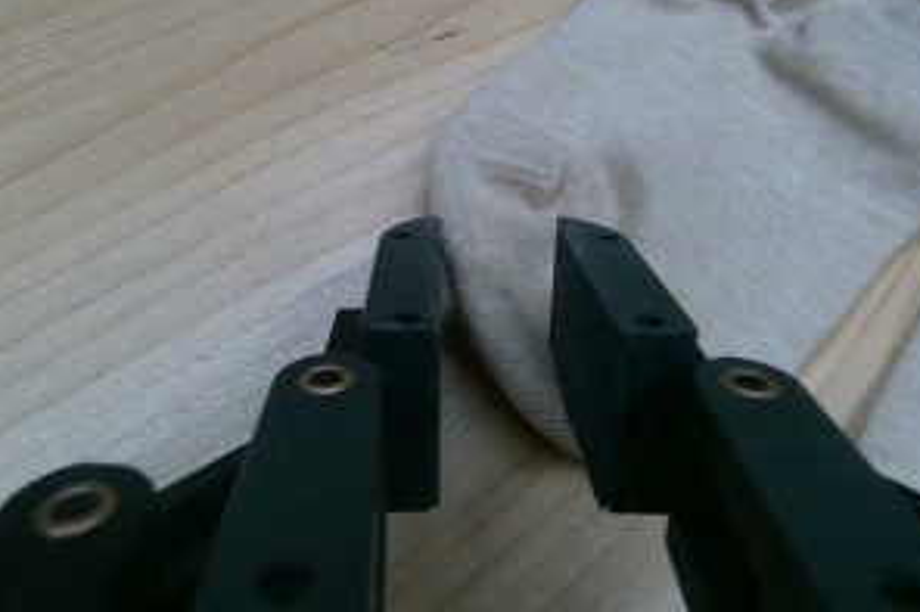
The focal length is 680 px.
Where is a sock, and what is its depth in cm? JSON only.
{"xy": [744, 113], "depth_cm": 13.3}
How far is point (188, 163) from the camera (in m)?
0.13
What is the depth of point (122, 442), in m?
0.10
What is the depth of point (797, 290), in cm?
11.7
